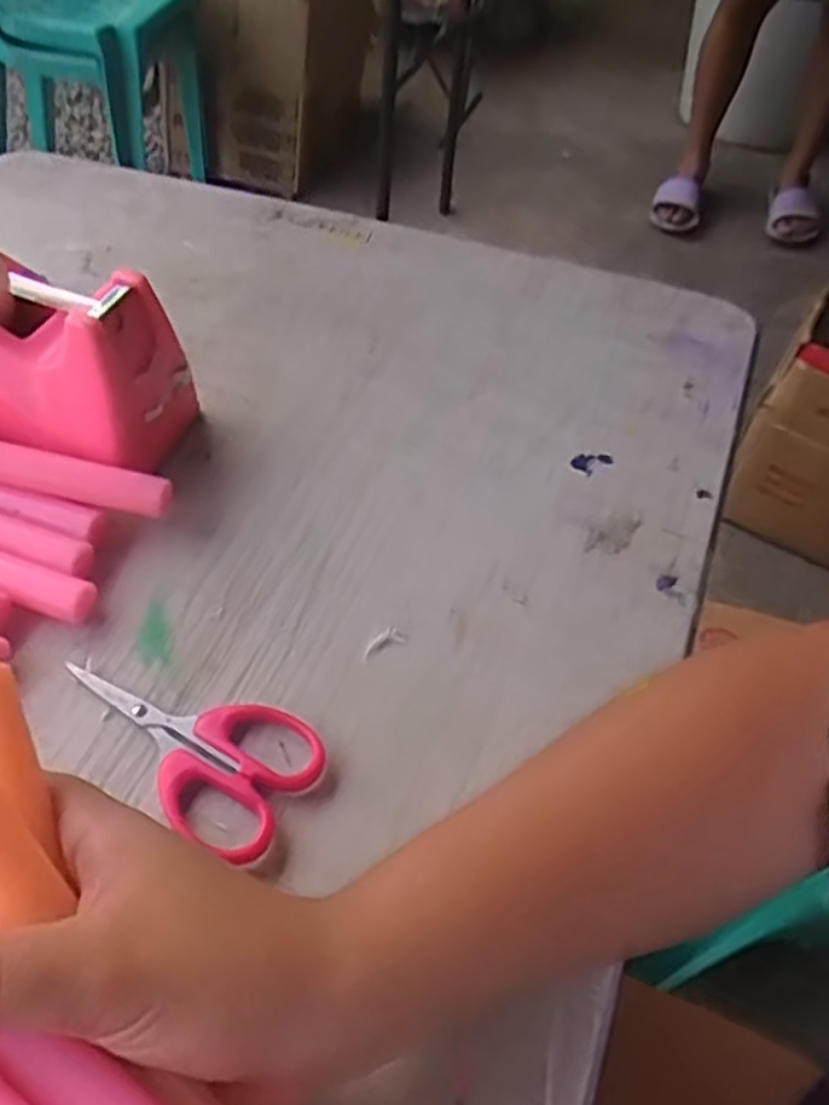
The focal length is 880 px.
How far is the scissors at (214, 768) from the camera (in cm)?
34.4
